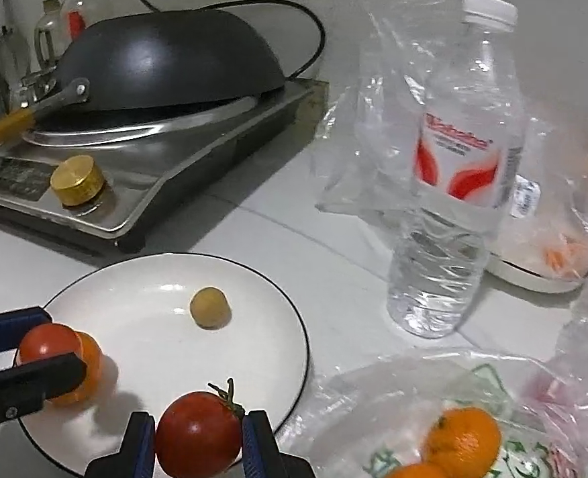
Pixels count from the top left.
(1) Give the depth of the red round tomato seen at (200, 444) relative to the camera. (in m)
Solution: 0.103 m.
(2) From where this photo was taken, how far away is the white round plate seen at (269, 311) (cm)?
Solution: 26.2 cm.
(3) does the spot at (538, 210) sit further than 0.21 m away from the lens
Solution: Yes.
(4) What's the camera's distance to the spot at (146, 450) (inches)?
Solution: 3.5 in.
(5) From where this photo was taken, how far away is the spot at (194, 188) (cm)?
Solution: 40.0 cm.
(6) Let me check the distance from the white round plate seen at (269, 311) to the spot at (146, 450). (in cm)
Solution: 17.3 cm.
